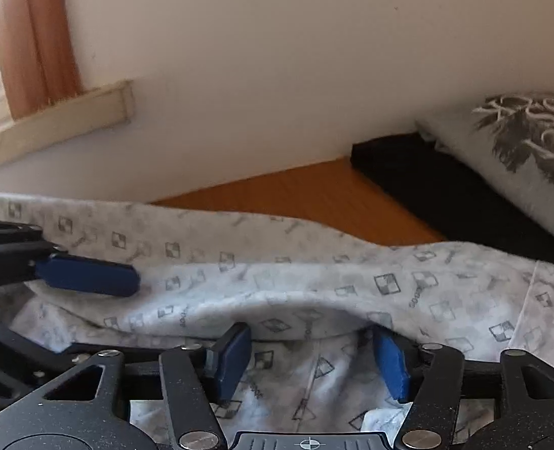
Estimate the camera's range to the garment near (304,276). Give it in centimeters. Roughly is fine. 15 centimeters
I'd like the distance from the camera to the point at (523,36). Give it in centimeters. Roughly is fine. 34 centimeters
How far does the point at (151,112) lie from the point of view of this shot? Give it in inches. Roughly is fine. 12 inches
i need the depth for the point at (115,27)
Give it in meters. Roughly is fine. 0.25 meters
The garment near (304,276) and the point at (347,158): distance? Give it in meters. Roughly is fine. 0.23 meters
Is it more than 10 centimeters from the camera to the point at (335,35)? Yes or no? yes
